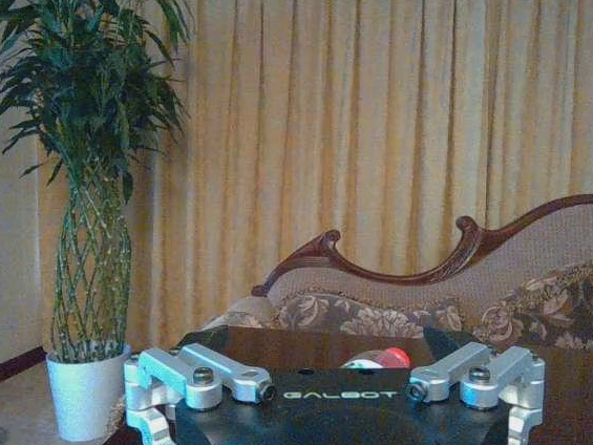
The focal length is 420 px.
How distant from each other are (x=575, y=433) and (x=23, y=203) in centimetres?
278.2

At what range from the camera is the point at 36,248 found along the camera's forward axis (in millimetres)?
2522

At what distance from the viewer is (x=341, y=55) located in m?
2.27

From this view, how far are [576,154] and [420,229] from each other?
2.965ft

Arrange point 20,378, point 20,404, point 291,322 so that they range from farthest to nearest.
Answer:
point 20,378, point 20,404, point 291,322

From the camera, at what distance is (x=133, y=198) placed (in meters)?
2.44

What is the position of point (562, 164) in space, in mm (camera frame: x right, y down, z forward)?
(1406, -308, 2149)

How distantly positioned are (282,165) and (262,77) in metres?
0.50

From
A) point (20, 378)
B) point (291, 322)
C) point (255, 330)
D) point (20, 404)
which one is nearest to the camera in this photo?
point (255, 330)

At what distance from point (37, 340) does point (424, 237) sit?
2.40 metres

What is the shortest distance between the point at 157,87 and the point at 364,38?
114.5 cm

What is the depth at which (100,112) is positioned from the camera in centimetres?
166.2

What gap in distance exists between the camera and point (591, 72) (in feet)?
6.97

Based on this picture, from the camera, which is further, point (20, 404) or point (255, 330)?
point (20, 404)

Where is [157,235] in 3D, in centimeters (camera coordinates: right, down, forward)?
(-80.4, 7.7, 242.0)

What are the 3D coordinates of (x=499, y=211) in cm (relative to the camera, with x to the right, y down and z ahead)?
(109.8, -6.0, 220.7)

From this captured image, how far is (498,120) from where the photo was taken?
2.18m

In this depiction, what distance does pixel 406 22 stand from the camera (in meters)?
2.22

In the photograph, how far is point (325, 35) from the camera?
228.7cm

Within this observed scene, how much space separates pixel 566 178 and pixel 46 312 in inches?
121.07

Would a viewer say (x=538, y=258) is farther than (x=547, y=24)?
No

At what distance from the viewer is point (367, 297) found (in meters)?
1.64

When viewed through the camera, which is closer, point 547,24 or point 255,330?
point 255,330
